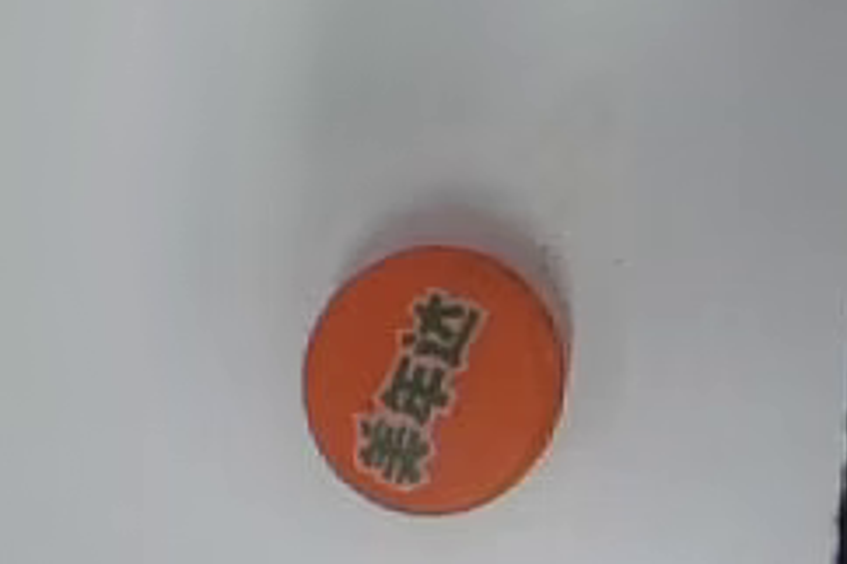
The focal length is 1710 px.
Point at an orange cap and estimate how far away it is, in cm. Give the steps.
Location: (432, 359)
Opposite edges: (435, 246), (435, 513)
Span in the image = 513 − 246 = 267 px
Actual span ≈ 2.9 cm
Distance = focal length × actual span ÷ span in the image = 1710 × 2.9 ÷ 267 = 18.6 cm
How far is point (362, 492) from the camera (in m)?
0.189
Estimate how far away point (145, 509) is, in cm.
21.2
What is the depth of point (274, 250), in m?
0.208
